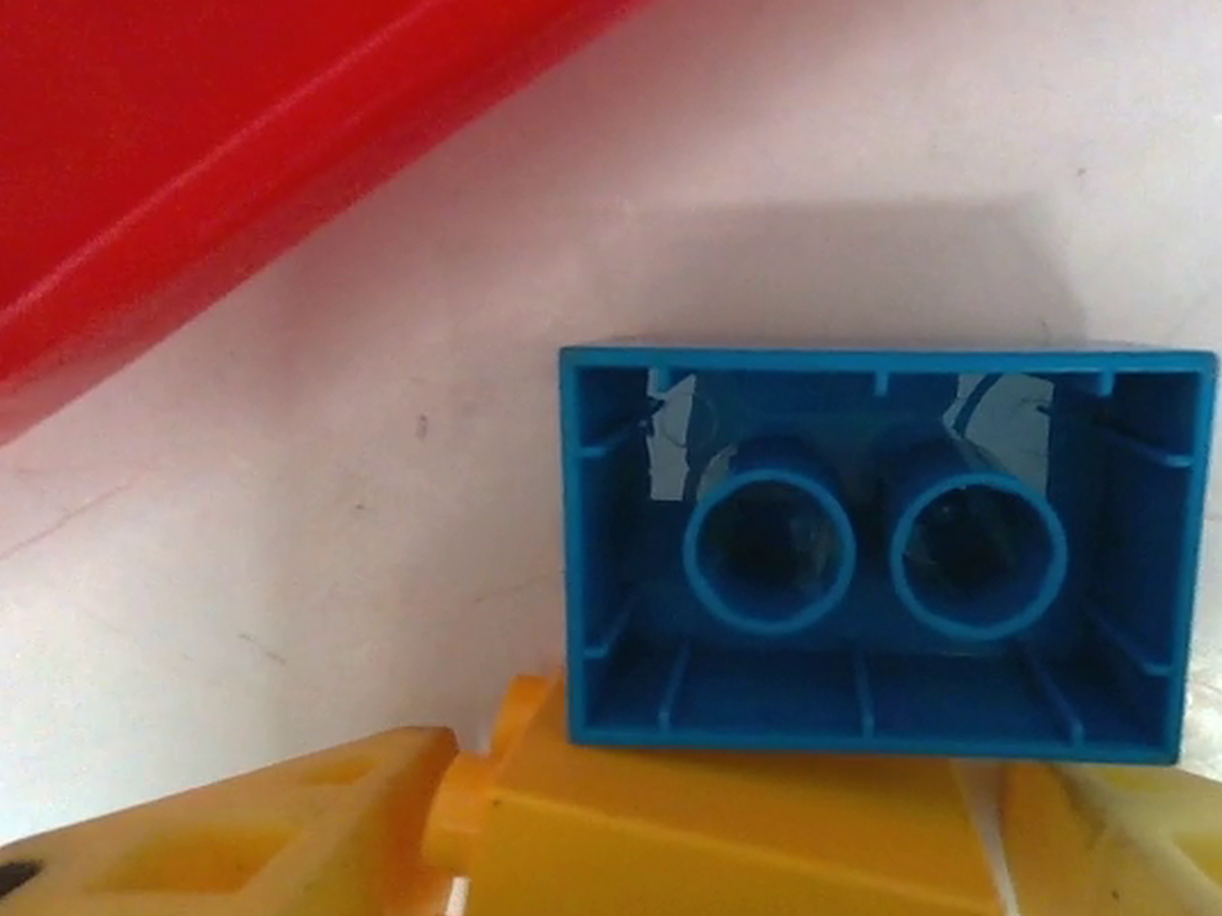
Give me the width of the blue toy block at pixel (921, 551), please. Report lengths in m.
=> around 0.030 metres
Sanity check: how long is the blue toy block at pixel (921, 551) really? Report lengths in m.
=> around 0.047 metres
